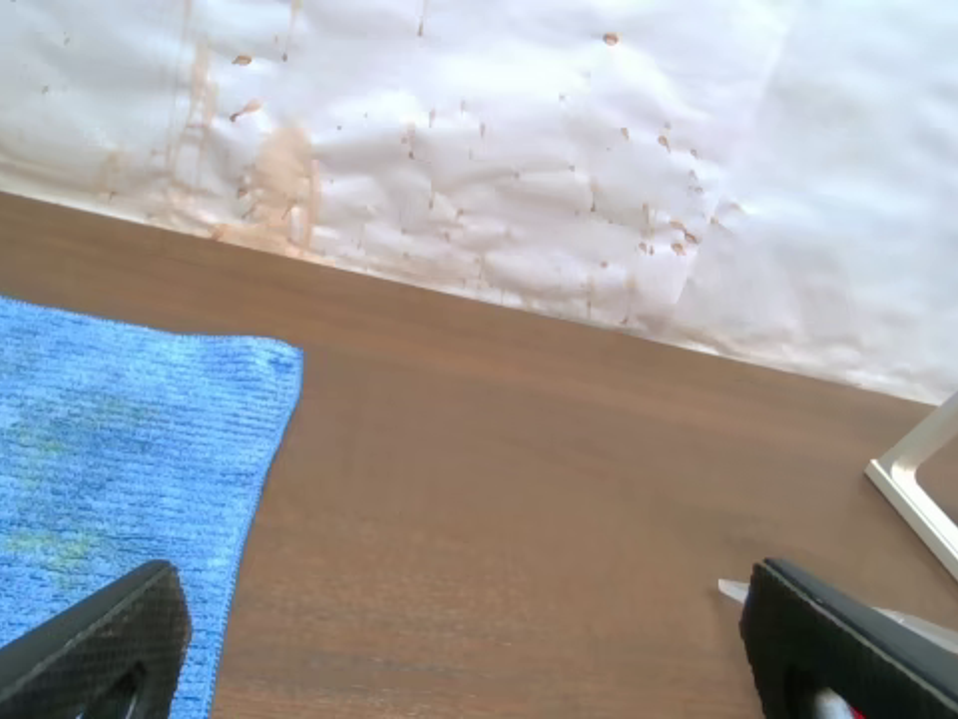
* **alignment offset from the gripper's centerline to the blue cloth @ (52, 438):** 0.216 metres to the left and 0.108 metres down
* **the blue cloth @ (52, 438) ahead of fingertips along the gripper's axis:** 0.193 metres
